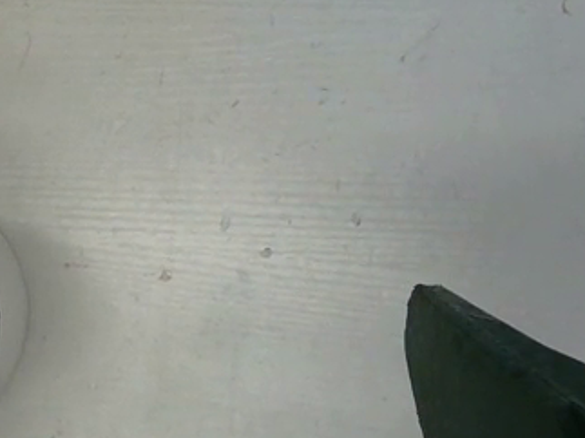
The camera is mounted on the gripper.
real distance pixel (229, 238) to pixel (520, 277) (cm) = 11.3
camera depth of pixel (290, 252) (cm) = 31.6
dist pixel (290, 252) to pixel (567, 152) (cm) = 11.2
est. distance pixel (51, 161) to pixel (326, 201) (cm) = 12.3
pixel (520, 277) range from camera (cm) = 30.2
